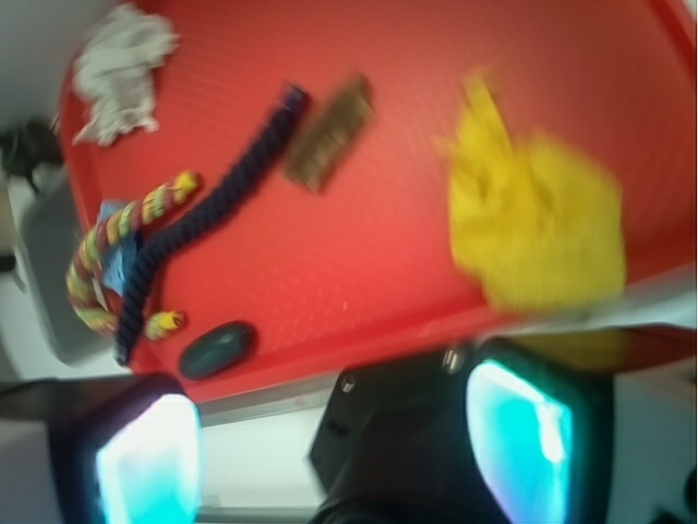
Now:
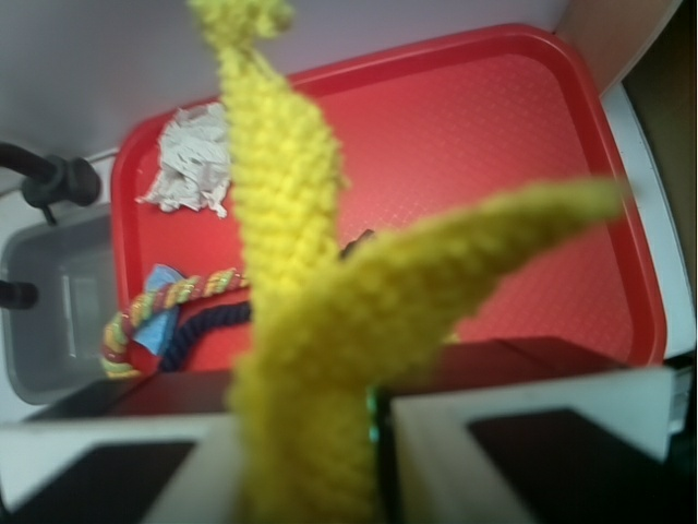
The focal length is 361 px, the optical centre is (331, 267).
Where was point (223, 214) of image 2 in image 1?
[154, 127]
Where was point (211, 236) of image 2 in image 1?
[149, 157]
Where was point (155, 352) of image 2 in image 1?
[120, 293]
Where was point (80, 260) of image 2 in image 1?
[66, 219]
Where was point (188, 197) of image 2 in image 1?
[115, 119]
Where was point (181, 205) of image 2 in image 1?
[117, 132]
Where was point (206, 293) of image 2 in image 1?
[145, 218]
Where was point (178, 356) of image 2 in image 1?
[137, 294]
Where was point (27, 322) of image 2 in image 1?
[46, 289]
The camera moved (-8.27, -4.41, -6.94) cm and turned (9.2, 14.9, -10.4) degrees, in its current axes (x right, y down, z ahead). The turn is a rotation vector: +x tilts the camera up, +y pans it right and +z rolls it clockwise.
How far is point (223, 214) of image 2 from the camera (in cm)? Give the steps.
In image 1: (154, 127)
Lens distortion: small
Without the rotation = (154, 127) rotated by (-9.2, -14.9, 10.4) degrees = (62, 132)
Disparity in x = 62 - 223 = -161 px
Pixels from centre = 62 - 331 = -269 px
Depth = (focal length * move right - pixels from centre * move ahead) / disparity = (361 * (-8.27) - (-269) * (-6.94)) / (-161) = (-2985.47 - 1866.86) / (-161) = -4852.33 / (-161) = 30.1 cm
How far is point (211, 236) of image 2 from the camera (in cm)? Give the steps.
In image 1: (149, 157)
Lens distortion: small
Without the rotation = (149, 157) rotated by (-9.2, -14.9, 10.4) degrees = (46, 160)
Disparity in x = 46 - 211 = -165 px
Pixels from centre = 46 - 331 = -285 px
Depth = (focal length * move right - pixels from centre * move ahead) / disparity = (361 * (-8.27) - (-285) * (-6.94)) / (-165) = (-2985.47 - 1977.9) / (-165) = -4963.37 / (-165) = 30.1 cm
